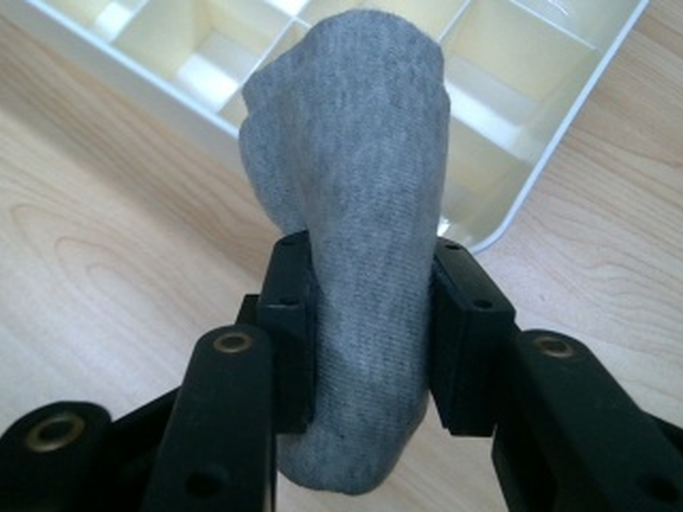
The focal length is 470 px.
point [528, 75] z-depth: 23.6 cm.
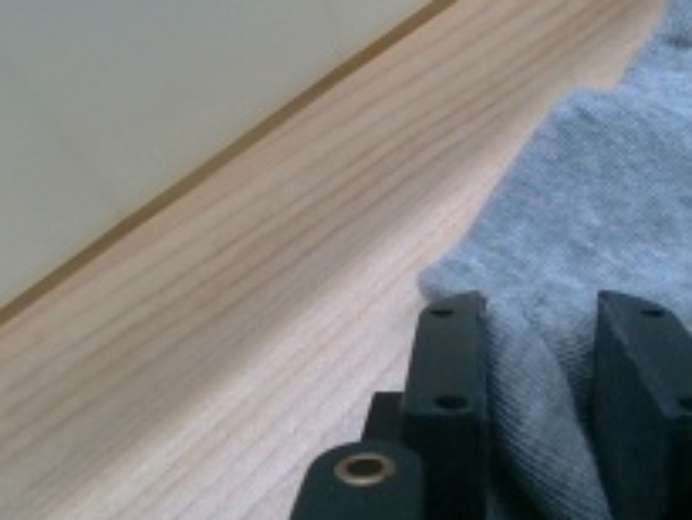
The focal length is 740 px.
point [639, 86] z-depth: 13.7 cm.
